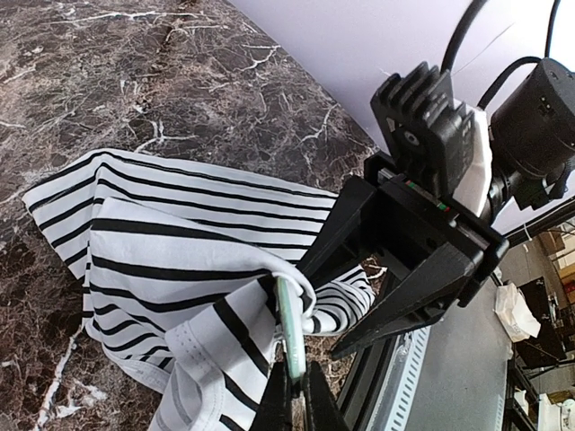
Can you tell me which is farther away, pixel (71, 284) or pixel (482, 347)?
pixel (482, 347)
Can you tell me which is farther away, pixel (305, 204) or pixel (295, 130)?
pixel (295, 130)
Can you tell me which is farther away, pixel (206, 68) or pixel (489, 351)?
pixel (489, 351)
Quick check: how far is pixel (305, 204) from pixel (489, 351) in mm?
557
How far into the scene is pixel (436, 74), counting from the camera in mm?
98
